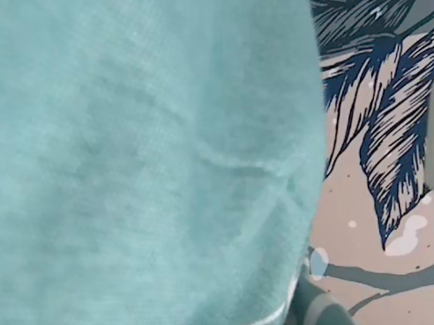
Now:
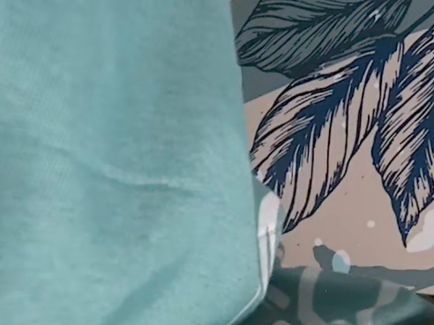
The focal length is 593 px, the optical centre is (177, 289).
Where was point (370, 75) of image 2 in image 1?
[365, 73]
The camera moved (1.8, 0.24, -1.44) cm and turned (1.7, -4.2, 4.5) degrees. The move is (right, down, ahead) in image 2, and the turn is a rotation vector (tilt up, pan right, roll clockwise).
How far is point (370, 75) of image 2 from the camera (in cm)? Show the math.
Match in image 1: (365, 73)
Lens distortion: small, but non-square pixels can throw off triangulation
Depth ≈ 52.6 cm
